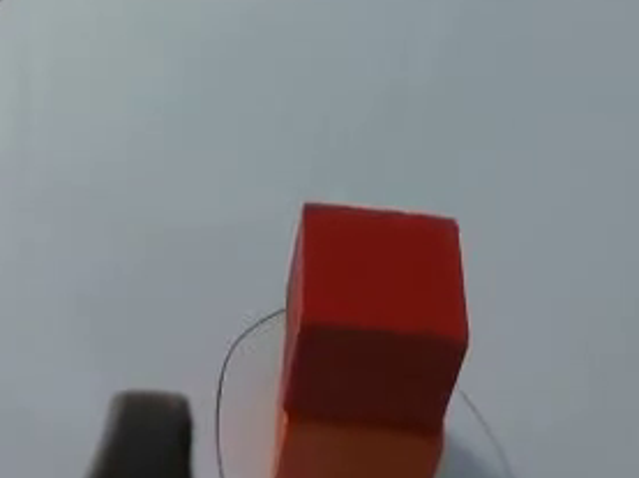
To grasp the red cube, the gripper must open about five centimetres.
